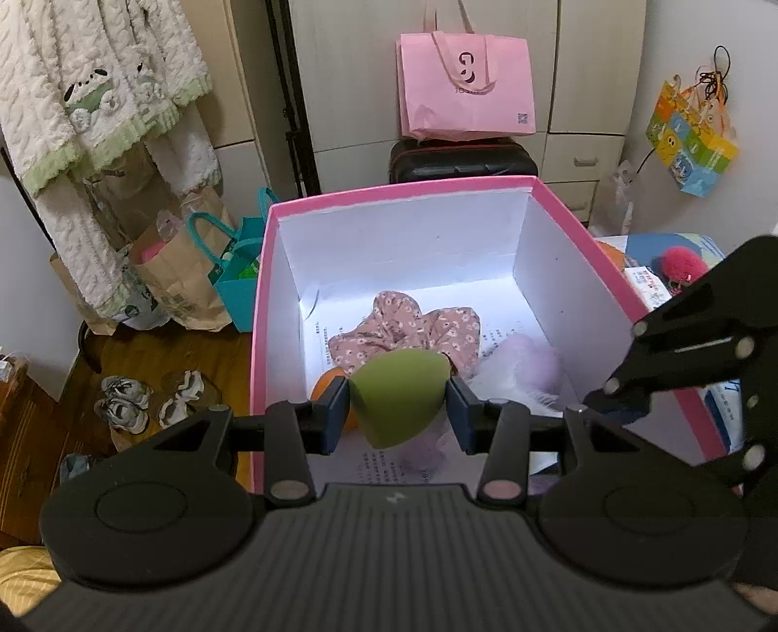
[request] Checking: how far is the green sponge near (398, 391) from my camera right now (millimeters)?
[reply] 147 mm
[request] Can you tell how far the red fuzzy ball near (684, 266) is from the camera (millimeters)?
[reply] 294 mm
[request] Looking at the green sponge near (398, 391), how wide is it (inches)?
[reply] 1.8 in
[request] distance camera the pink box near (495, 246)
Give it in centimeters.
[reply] 30.1 cm
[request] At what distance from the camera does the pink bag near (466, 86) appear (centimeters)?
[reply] 72.2 cm
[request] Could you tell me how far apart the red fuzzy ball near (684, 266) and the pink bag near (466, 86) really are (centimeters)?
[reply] 64.0 cm
